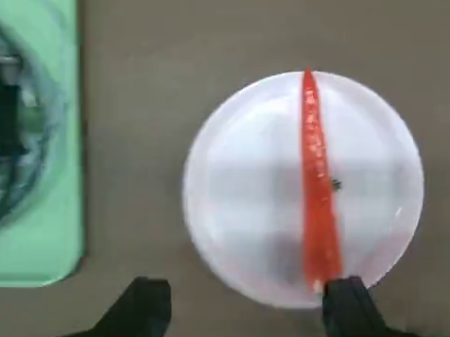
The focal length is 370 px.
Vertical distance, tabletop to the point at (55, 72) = 0.0 cm.
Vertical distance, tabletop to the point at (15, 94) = 1.8 cm.
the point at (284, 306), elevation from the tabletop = 1.5 cm.
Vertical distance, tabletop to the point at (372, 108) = 1.6 cm.
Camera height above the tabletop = 29.5 cm.
